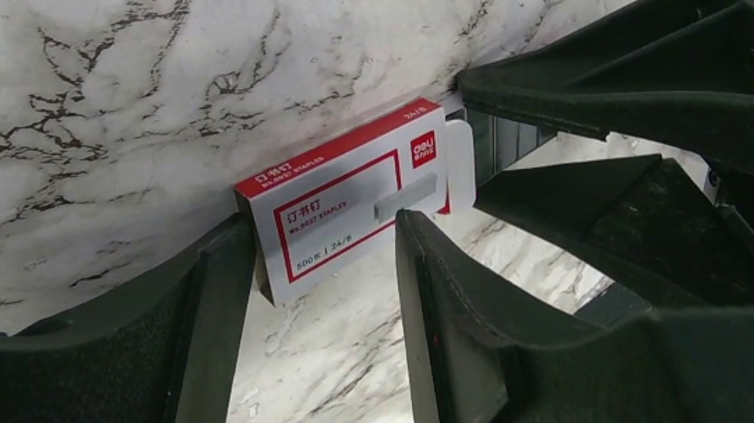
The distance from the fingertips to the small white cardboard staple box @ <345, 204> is 1 centimetre.
